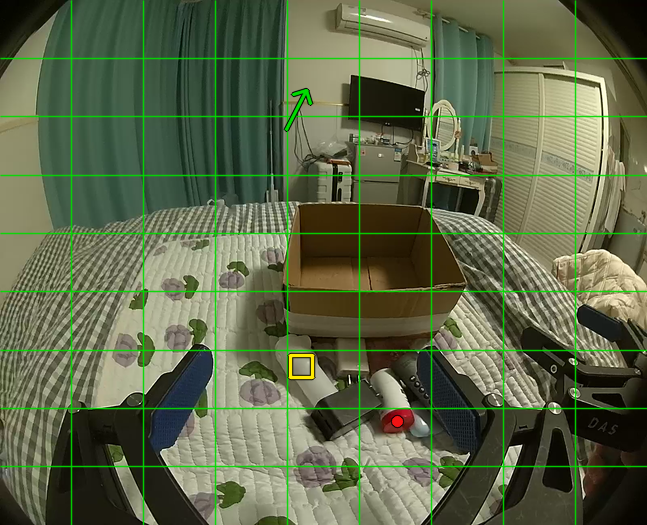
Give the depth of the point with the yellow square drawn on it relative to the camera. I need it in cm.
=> approx. 26.8 cm
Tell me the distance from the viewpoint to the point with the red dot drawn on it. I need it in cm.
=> approx. 21.7 cm
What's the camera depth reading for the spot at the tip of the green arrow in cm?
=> approx. 168.9 cm
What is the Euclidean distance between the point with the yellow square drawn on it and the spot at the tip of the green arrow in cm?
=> approx. 221.0 cm
